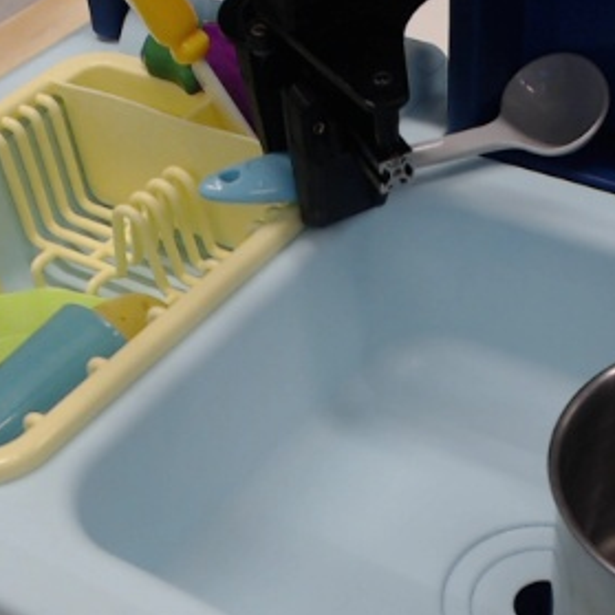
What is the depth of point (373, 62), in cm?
33.3
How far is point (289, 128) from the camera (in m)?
0.362
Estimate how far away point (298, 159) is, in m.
0.366
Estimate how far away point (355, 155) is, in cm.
35.1
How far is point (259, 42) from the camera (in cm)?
37.3
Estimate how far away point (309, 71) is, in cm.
36.0
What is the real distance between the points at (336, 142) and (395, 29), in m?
0.034
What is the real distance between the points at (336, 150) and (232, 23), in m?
0.051
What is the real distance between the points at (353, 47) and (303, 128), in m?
0.026
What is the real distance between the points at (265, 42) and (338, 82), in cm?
4.2
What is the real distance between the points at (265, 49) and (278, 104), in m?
0.021
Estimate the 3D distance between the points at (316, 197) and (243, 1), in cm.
5.9
